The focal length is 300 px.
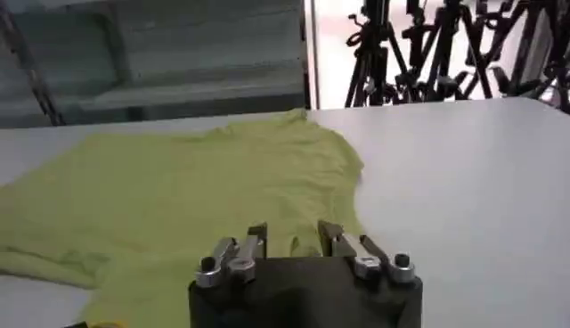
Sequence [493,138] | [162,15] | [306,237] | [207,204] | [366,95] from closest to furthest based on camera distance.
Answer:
1. [306,237]
2. [207,204]
3. [493,138]
4. [366,95]
5. [162,15]

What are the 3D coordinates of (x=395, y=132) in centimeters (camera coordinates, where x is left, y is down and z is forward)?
(-16.7, -5.8, 45.9)

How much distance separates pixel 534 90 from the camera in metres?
1.02

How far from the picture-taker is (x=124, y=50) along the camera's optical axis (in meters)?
1.41

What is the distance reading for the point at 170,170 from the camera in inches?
16.76

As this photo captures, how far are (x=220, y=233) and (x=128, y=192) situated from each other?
16.9 centimetres

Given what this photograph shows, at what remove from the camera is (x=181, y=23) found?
1.31 metres

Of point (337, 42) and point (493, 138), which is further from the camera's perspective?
point (337, 42)

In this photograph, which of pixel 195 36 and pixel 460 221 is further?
pixel 195 36

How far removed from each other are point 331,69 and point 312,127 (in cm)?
96.8

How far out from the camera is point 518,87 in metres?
1.03

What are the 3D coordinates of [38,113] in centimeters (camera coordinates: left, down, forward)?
(101.1, -22.7, 118.0)

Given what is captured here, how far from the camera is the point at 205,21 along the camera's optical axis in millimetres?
1296

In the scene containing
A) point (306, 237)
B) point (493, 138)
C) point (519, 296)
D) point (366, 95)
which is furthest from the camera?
point (366, 95)

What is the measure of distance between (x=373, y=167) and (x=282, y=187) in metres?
0.12

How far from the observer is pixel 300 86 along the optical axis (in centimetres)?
101.7

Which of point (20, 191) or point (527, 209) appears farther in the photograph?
point (20, 191)

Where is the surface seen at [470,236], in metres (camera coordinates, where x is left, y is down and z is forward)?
(-0.162, 0.059, 0.260)

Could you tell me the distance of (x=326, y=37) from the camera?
1298 millimetres

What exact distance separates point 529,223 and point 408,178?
119 millimetres

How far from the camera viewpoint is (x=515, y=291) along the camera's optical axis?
0.21 meters

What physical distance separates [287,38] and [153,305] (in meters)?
1.26

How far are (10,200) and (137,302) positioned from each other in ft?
1.03
